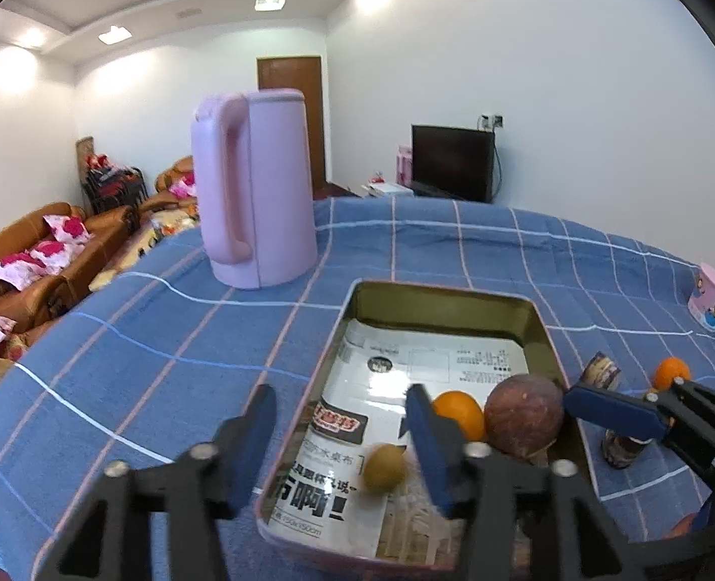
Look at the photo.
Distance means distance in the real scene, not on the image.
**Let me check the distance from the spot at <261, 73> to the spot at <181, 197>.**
Best guess: 2.09 m.

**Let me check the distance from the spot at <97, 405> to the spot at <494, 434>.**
Best guess: 0.27 m.

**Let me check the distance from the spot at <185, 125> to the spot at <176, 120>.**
Best guess: 0.15 m.

